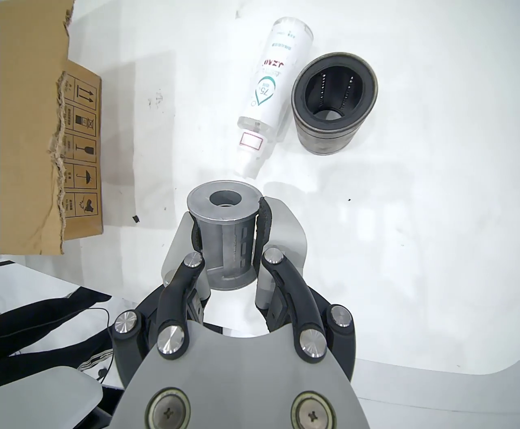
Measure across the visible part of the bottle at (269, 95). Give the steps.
True span ≈ 13.6 cm
Edges: (241, 175), (297, 19)
Span in pixels = √((297 - 241)² + (175 - 19)²) = 166 px
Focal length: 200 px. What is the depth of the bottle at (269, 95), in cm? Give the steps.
Distance = focal length × true span / span in pixels = 200 × 13.6 / 166 = 16.4 cm
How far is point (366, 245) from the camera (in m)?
0.176
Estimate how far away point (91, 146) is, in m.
0.263
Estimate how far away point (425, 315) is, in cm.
16.3
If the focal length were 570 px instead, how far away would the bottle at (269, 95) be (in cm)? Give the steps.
Distance = focal length × true span / span in pixels = 570 × 13.6 / 166 = 46.7 cm
